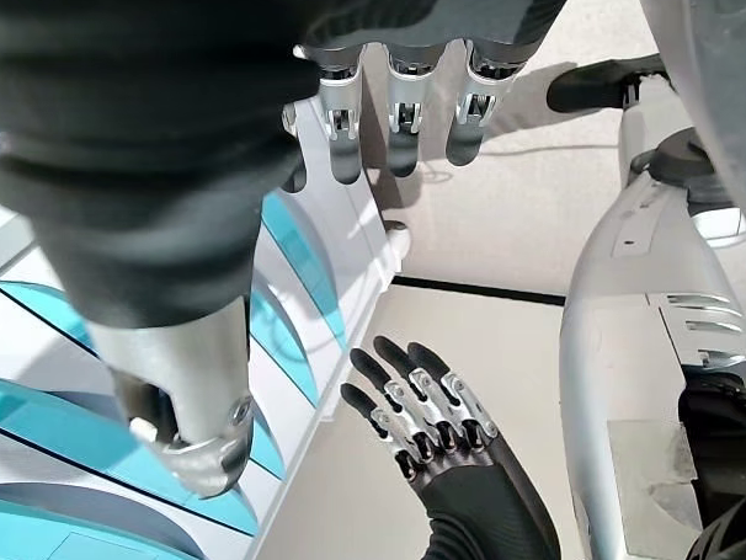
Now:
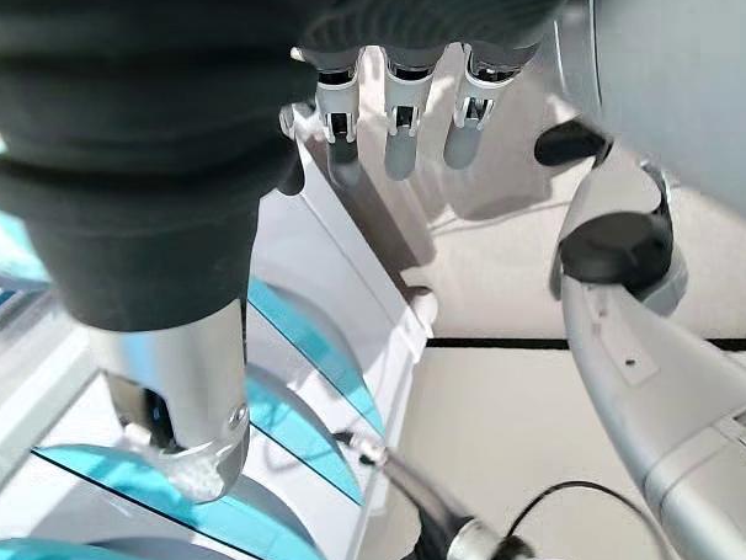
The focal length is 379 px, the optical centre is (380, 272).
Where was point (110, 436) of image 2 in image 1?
hidden
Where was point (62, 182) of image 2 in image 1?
on the gripper
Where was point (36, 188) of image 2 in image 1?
on the gripper
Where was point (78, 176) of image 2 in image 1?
on the gripper
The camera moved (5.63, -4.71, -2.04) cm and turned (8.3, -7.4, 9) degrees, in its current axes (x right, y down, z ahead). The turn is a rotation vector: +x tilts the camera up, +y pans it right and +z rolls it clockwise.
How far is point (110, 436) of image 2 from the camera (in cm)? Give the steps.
Match in image 1: hidden, so can't triangulate
Depth by eye ≈ 38.4 cm
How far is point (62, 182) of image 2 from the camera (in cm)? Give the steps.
Match in image 1: it moves with the camera, so can't triangulate
Depth by eye ≈ 4.8 cm
